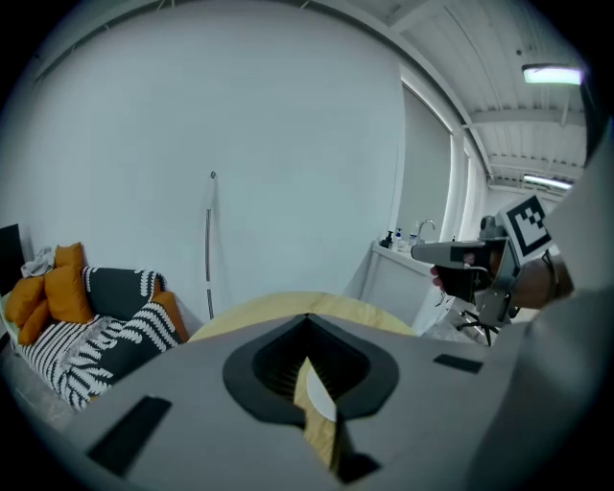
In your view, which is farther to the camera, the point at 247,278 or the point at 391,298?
the point at 391,298

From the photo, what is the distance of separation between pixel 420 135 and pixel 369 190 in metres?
1.073

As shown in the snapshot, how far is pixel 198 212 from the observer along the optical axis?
58.1 centimetres

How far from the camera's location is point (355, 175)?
792mm

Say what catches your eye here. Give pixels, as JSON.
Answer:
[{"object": "white plate", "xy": [314, 393]}]

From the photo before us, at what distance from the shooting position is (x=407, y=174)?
1046 mm

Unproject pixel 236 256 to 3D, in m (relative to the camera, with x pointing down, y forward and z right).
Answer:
(0.060, 0.698, -0.362)

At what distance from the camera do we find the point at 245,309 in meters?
0.386

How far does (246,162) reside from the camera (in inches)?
23.44

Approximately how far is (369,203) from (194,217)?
99.9 cm

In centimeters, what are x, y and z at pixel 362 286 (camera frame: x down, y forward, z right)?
(32.2, 106.2, 42.7)

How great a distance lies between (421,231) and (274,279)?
5.114ft

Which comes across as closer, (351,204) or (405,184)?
(351,204)

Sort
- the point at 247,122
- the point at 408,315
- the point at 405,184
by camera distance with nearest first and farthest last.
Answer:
the point at 247,122 → the point at 408,315 → the point at 405,184

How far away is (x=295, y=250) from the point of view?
2.614 feet

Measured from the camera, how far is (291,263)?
809mm

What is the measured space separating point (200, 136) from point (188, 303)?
0.880m

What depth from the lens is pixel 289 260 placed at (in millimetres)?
800
